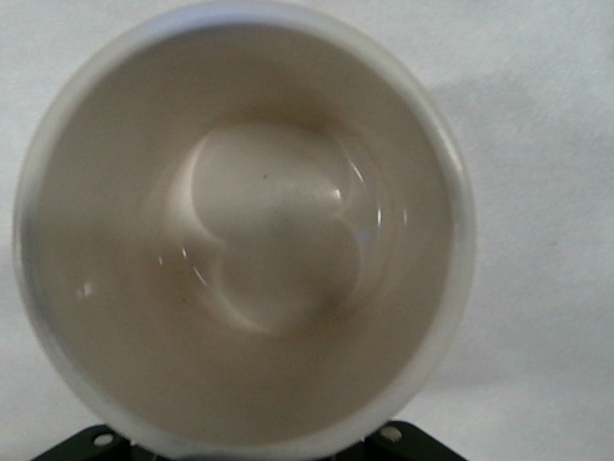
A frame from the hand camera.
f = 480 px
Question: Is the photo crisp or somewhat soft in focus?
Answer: It looks somewhat soft and slightly blurry.

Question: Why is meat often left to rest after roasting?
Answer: Resting helps the meat hold on to more of its juices when it is cut.

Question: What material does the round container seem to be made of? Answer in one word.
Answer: Ceramic

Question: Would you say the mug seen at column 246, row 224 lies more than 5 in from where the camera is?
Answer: yes

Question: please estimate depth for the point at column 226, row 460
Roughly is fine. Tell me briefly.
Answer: Estimated at 4 in.

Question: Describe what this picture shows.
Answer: The picture looks straight down into a pale, round, empty-looking cup on a whitish surface, with dark gripper parts at the bottom edge.

